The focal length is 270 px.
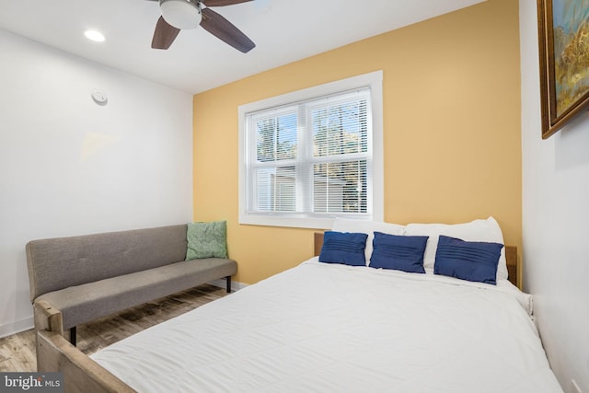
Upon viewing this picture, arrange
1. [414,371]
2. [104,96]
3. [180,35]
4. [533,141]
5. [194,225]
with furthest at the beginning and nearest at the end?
1. [194,225]
2. [104,96]
3. [180,35]
4. [533,141]
5. [414,371]

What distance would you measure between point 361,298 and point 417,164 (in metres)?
1.45

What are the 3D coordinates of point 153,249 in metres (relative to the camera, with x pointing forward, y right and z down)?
(3.29, -1.75, 0.66)

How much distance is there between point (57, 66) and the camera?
279cm

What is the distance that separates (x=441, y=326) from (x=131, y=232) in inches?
129

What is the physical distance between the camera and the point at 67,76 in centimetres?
286

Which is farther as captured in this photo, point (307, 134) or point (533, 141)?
point (307, 134)

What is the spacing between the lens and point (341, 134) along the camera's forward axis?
2.88m

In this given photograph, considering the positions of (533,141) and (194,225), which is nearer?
(533,141)

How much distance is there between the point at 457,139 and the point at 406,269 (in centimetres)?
120

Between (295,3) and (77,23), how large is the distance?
1.97 m

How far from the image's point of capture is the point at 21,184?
2.56m

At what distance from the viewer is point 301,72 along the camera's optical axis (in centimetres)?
312

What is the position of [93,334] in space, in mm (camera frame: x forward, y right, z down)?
(2465, -1864, 1280)

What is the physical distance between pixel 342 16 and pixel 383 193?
5.39ft

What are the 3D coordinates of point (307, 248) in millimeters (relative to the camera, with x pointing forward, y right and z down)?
(3049, 153, 591)

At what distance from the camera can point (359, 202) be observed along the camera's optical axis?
9.12 ft

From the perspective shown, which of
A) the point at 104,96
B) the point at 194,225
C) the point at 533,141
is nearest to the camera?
the point at 533,141

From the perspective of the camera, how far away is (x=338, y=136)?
2.90 metres

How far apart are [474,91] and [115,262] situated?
3.89m

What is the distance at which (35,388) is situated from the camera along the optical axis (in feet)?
3.07

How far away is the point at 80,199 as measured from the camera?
9.70 feet

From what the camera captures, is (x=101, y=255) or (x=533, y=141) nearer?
(x=533, y=141)
